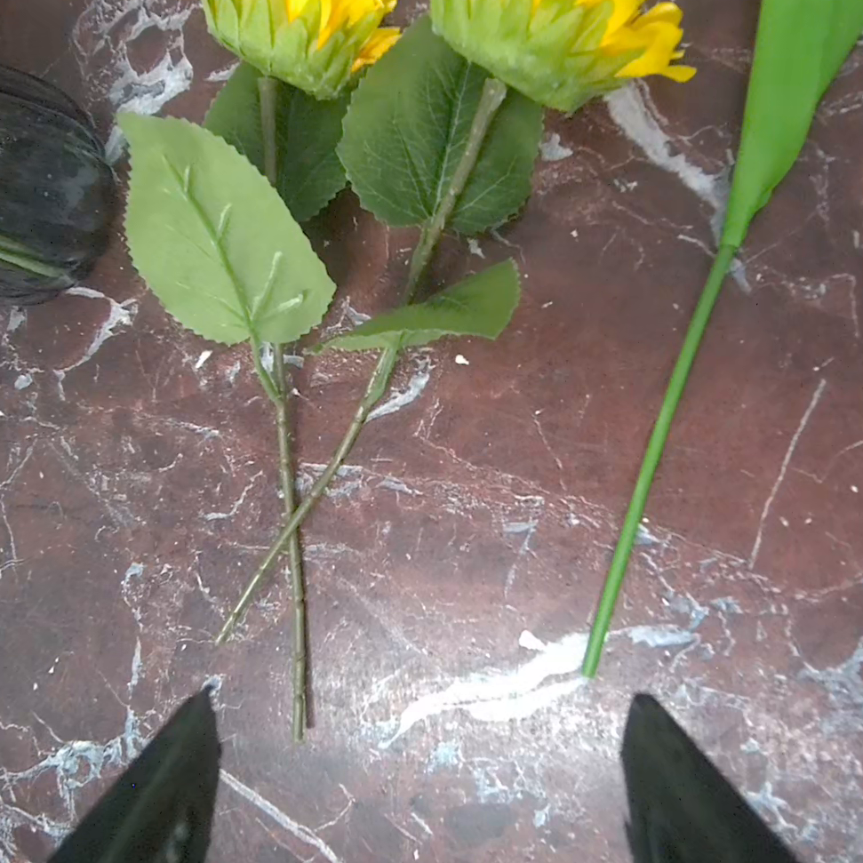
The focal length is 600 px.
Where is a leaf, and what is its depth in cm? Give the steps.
Location: (226, 260)
Opposite edges: (139, 271), (270, 186)
Apparent size = √((270 - 139)² + (271 - 186)²) = 156 px
Real size ≈ 6.1 cm
Distance = focal length · real size / apparent size = 600 · 6.1 / 156 = 23.5 cm
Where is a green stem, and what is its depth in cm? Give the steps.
Location: (723, 256)
Opposite edges: (583, 674), (726, 242)
Apparent size = √((726 - 583)² + (674 - 242)²) = 455 px
Real size ≈ 14.7 cm
Distance = focal length · real size / apparent size = 600 · 14.7 / 455 = 19.4 cm
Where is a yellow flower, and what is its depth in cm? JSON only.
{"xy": [551, 19], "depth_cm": 16.6}
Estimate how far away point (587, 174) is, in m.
0.218
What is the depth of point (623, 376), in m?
0.212
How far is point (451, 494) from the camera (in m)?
0.234
